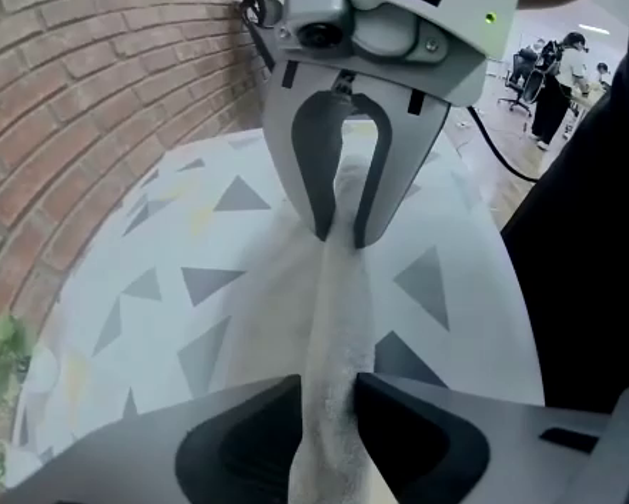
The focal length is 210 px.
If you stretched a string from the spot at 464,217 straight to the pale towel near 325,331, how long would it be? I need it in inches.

7.3 inches

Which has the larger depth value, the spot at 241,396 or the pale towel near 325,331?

The pale towel near 325,331

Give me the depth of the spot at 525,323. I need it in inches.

4.7 inches

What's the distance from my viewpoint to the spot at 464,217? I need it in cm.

19.3 centimetres

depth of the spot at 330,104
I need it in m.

0.123 metres

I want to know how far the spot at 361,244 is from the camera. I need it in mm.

142 millimetres

